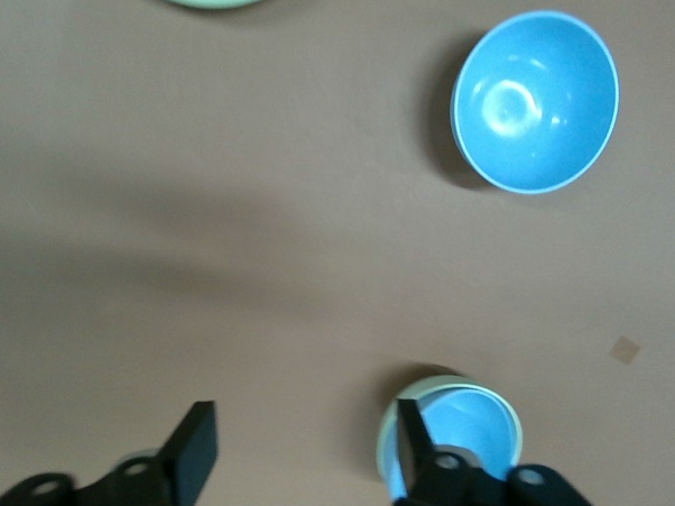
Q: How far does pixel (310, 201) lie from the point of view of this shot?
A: 38.7 cm
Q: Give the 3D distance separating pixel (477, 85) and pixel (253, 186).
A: 21.0 cm
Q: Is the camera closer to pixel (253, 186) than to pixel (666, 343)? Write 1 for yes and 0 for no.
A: 1
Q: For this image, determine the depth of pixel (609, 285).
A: 43.7 cm
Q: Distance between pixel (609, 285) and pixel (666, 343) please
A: 10.1 cm
